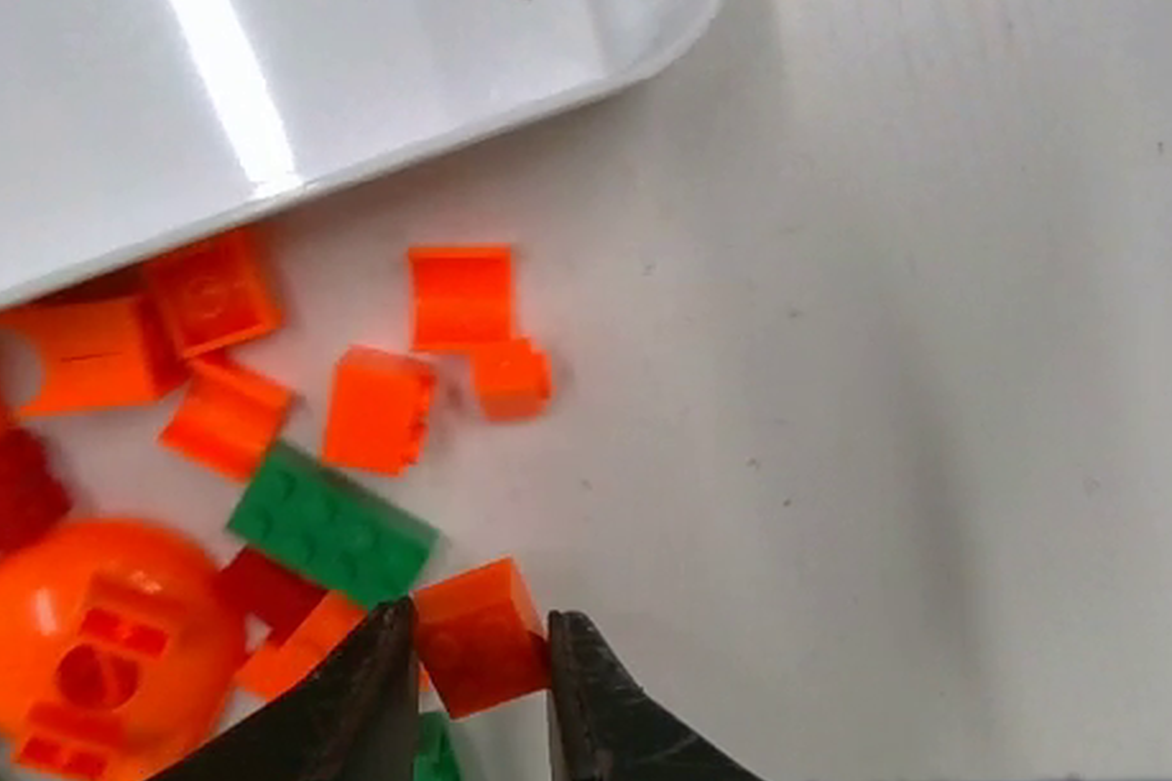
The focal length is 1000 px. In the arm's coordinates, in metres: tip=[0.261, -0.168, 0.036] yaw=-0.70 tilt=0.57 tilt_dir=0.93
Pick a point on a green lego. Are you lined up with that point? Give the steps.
Green lego: pixel (333, 532)
Where the gripper would land: (478, 630)
Error right in the image ≈ -0.025 m
Error up in the image ≈ 0.009 m
Image right, in the arm's axes = (cos(yaw), sin(yaw)) = (cos(-0.70), sin(-0.70)) = (0.765, -0.644)
Image up, in the arm's axes = (-sin(yaw), cos(yaw)) = (0.644, 0.765)
Move = error right × image right + error up × image up = -0.025 × (0.765, -0.644) + 0.009 × (0.644, 0.765) = (-0.013, 0.023) m
New position = tip + move = (0.261, -0.168) + (-0.013, 0.023) = (0.248, -0.145) m
Distance to move = √((-0.013)² + 0.023²) = 0.026 m
Lined up (within 0.02 m)? 0.026 ≥ 0.02, so no
